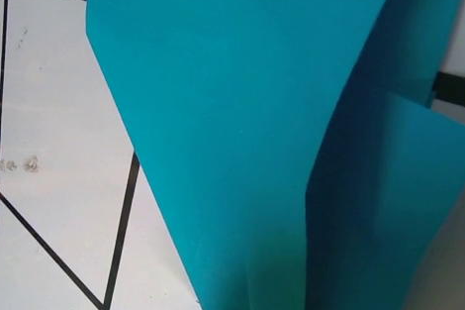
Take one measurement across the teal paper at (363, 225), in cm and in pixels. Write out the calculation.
Physical size ≈ 2.2 cm
Endpoints: (307, 199), (423, 253)
Apparent size = √((423 − 307)² + (253 − 199)²) = 128 px
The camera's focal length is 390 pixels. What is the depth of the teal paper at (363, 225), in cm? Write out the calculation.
Depth = focal length × physical size / apparent size = 390 × 2.2 / 128 = 6.7 cm
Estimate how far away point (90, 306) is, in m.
0.15
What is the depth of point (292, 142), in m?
0.08
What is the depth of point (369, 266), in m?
0.07
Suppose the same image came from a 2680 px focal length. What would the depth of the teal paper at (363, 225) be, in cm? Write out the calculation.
Depth = focal length × physical size / apparent size = 2680 × 2.2 / 128 = 46.1 cm
